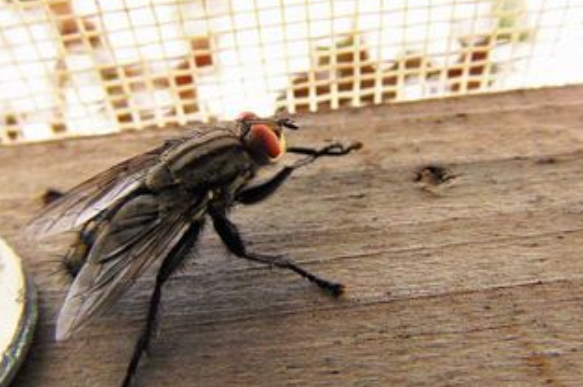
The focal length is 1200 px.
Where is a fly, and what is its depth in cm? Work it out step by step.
Location: (168, 218)
Edge pixels: (56, 322), (295, 125)
Span in pixels = √((295 − 56)² + (322 − 125)²) = 310 px
Real span ≈ 1.1 cm
Distance = focal length × real span ÷ span in pixels = 1200 × 1.1 ÷ 310 = 4.3 cm
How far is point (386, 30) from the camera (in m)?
0.049
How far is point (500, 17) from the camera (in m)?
0.049
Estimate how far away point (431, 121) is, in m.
0.044
